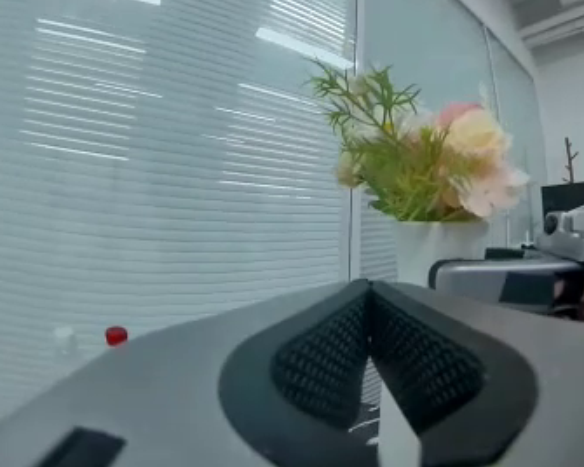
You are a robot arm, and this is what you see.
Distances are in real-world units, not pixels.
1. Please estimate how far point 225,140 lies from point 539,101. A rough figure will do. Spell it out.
two thousand seven hundred forty-five millimetres
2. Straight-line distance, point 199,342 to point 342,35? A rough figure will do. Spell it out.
nine hundred twelve millimetres
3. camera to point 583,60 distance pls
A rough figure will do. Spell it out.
one thousand ninety-seven millimetres
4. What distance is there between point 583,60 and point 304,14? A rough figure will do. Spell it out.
two thousand eight hundred nineteen millimetres
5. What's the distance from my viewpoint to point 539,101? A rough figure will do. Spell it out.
one thousand five hundred seventeen millimetres
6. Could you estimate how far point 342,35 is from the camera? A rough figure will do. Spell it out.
six hundred eighty-four millimetres
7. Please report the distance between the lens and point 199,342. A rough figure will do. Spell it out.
ninety-four millimetres
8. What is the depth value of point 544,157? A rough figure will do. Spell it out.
one thousand five hundred forty-two millimetres
